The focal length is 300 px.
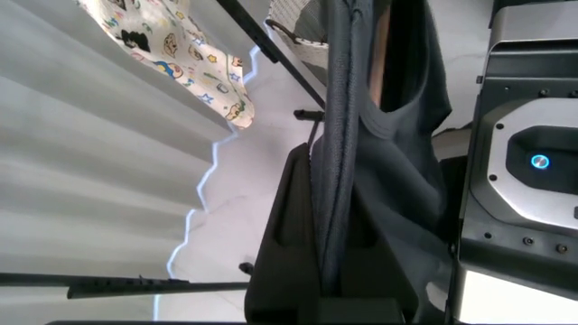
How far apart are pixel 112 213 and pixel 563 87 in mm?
1383

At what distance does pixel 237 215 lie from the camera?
1.37m

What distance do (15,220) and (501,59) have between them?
4.377 feet

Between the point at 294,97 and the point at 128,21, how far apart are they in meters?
1.00

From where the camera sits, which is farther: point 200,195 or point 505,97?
point 200,195

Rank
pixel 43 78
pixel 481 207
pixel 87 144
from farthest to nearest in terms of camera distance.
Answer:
pixel 87 144 > pixel 43 78 > pixel 481 207

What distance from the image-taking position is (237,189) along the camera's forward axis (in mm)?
1420

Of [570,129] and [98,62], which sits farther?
[98,62]

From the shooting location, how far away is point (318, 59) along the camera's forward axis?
912 millimetres

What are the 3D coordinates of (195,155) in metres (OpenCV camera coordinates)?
(-0.460, -0.044, 1.466)

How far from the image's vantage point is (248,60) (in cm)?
164.9

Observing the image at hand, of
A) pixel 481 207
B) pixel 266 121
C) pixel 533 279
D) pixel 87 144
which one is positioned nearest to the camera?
pixel 533 279

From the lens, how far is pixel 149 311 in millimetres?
1405

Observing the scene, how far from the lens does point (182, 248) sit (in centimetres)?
147.4

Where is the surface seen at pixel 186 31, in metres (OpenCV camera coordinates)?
(-0.238, -0.315, 0.684)

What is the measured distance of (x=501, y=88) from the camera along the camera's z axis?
350 mm

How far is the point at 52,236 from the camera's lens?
1044 mm

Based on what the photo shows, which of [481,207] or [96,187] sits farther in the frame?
[96,187]

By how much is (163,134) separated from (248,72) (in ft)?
1.97

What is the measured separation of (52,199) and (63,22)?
60.9 cm

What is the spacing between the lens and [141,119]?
1.22 m

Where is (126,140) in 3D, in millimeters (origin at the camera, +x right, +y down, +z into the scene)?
(-658, -99, 1191)

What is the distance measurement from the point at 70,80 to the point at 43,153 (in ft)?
0.87
